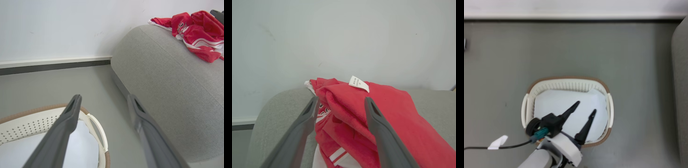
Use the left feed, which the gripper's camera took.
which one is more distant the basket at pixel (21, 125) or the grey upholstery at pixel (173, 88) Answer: The grey upholstery
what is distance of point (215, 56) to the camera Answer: 38.9 cm
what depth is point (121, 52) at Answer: 53.8 cm
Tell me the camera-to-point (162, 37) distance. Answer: 45.0 cm
